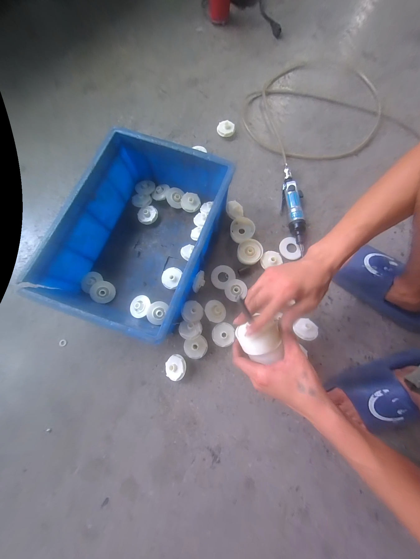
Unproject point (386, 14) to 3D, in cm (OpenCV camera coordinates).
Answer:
(67.8, -102.0, 72.4)

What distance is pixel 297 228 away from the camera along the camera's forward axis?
1.580 feet

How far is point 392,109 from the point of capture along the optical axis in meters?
0.61

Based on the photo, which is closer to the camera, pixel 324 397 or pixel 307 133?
pixel 324 397

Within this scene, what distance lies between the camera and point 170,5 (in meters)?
0.78

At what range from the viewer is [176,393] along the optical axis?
440 millimetres

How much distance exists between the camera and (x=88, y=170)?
40.2cm

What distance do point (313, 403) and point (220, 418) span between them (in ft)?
0.86

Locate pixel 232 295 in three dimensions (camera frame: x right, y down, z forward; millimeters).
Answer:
(56, 39, 459)

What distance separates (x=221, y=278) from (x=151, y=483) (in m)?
0.47

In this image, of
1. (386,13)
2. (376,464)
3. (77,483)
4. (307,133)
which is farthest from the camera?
(386,13)

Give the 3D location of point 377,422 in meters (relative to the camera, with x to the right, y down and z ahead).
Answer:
(0.325, 0.278, 0.367)

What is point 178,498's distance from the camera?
15.52 inches

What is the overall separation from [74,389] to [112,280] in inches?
10.51

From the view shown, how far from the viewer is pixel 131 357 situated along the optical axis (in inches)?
18.03

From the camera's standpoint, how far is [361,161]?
573 millimetres

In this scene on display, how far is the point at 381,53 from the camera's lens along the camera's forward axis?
2.247ft

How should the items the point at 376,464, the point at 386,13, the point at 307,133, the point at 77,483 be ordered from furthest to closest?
the point at 386,13
the point at 307,133
the point at 77,483
the point at 376,464

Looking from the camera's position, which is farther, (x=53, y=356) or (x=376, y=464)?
(x=53, y=356)

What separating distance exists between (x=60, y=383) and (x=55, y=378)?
0.060 ft

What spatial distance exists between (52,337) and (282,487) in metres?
0.63

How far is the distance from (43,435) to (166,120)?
924mm

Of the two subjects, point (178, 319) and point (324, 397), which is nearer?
point (324, 397)
